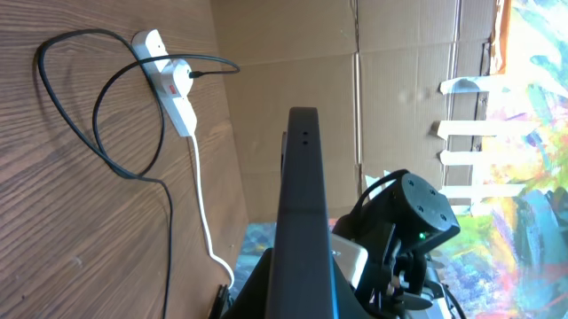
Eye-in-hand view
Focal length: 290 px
### Could you figure out which of point (x=488, y=217) and point (x=116, y=158) is farther away?
Point (x=488, y=217)

### Distance between point (x=116, y=158) and point (x=164, y=164) please
0.128 meters

### What is the distance between the camera and point (x=445, y=268)?
1.161 meters

### Could you check if point (x=414, y=144) is closer to the camera than 0.4 meters?
No

### Depth ordering question: point (x=164, y=164) in front of point (x=206, y=20) relative to the camera?
Yes

